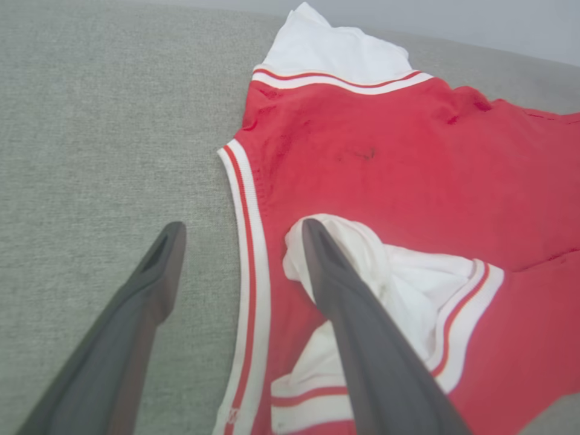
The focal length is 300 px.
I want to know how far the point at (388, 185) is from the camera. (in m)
0.212 metres
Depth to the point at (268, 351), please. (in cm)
14.6 centimetres
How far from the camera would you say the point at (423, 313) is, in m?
0.158 metres
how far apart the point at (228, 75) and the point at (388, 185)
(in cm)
15.0 centimetres
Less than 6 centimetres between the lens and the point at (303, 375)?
no
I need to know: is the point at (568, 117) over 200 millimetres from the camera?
yes
